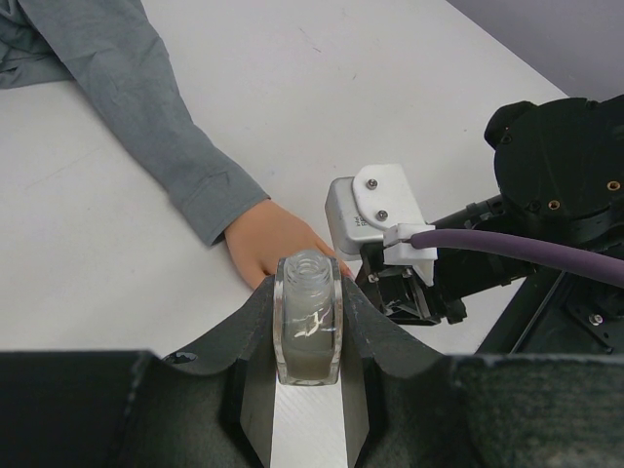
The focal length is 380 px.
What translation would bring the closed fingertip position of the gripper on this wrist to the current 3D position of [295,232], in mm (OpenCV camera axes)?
(-17, -25, 235)

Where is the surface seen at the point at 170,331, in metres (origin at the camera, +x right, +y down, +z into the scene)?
(-0.135, 0.085, 0.357)

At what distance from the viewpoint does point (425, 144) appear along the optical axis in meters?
0.512

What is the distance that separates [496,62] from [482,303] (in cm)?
41.2

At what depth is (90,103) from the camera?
431 mm

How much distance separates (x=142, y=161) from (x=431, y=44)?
1.551 feet

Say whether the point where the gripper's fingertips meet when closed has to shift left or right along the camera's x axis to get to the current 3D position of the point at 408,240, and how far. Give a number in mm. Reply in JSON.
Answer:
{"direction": "right", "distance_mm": 43}

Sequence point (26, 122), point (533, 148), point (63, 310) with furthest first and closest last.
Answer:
point (26, 122) → point (63, 310) → point (533, 148)

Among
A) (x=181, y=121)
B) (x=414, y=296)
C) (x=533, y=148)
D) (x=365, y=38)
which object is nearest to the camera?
(x=533, y=148)

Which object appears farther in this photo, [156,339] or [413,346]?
[156,339]

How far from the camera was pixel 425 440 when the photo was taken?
0.149 ft

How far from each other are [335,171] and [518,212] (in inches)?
12.21

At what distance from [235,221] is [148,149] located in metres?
0.120

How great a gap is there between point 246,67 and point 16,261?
34.4 cm

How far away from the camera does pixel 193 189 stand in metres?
0.372

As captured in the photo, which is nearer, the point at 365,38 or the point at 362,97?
the point at 362,97

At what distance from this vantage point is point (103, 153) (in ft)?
1.350

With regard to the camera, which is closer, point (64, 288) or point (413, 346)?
point (413, 346)

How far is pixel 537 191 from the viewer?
0.163 m

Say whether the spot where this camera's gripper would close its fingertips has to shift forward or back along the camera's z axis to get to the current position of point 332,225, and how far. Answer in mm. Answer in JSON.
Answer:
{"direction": "forward", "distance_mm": 58}

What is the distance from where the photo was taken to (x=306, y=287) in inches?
4.62

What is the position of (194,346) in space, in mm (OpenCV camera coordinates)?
(-26, 23, 82)

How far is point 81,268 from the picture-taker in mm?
363

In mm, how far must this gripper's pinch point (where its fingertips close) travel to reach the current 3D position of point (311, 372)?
42

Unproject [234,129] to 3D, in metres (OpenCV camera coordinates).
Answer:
(-0.096, -0.133, 0.459)

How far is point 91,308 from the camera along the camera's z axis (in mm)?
351

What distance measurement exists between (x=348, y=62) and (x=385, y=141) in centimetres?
13.9
